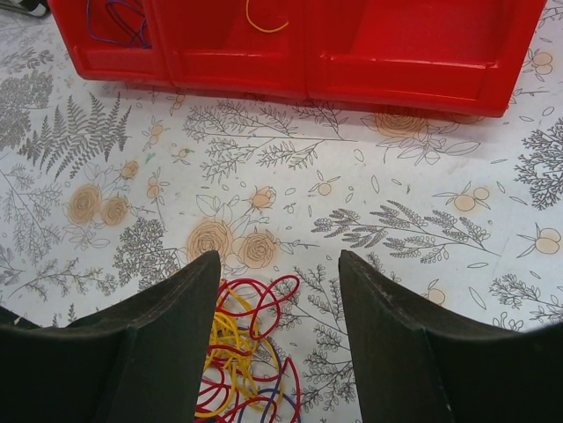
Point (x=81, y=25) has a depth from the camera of 12.2 inches.
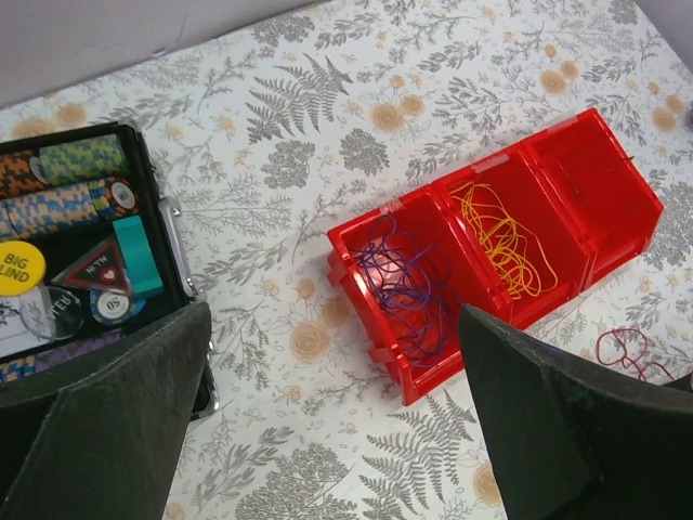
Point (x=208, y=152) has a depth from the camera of 18.4 inches.
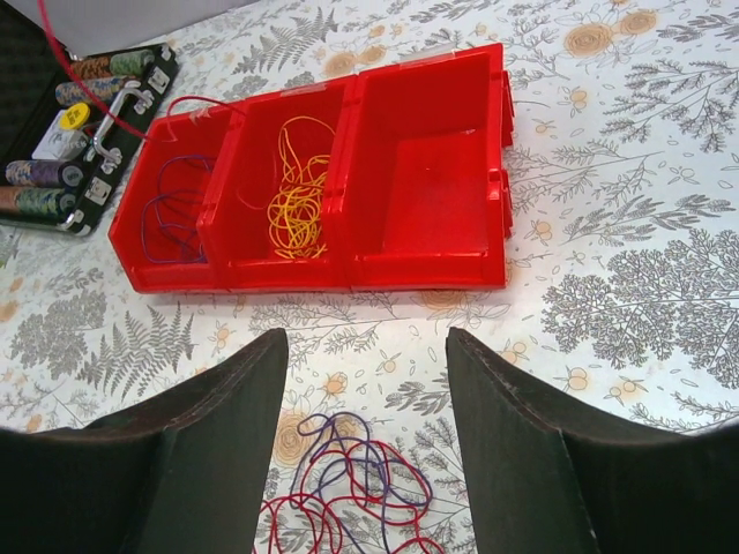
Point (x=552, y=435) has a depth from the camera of 2.5 inches.
